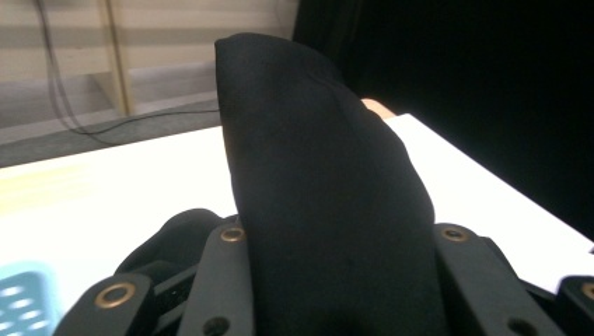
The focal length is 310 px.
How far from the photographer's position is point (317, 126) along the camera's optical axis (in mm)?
90

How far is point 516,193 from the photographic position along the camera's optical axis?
51.5 cm

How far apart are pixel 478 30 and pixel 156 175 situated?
3.421ft

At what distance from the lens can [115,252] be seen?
0.295 meters

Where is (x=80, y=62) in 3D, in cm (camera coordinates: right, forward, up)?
(-86.6, 120.4, 42.4)

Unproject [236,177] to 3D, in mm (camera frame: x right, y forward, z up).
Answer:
(-18, 87, -3)

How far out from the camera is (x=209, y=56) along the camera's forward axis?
1.567 metres

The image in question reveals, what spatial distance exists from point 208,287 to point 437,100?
1214 mm

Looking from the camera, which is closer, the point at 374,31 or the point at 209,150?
the point at 209,150

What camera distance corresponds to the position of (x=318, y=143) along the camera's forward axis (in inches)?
3.37

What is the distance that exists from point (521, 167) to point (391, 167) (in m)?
1.040

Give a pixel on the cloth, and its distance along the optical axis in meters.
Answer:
(322,210), 0.072 meters

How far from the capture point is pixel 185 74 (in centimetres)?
166.6

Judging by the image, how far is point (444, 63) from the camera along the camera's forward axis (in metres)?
1.071

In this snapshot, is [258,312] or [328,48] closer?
[258,312]

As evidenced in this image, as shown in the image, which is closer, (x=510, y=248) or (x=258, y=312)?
(x=258, y=312)

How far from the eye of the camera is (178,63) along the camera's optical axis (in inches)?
58.71

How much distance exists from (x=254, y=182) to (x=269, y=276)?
0.082 ft
